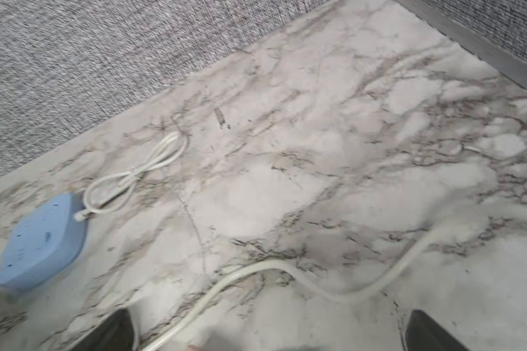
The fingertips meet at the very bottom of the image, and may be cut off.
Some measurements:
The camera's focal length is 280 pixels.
### Right or left: which way to slide the gripper toward the blue round socket hub seen at [47, 238]?
left

### Along the tool's pointing axis, how far past the tip is the blue round socket hub seen at [47, 238]?
roughly 0.202 metres

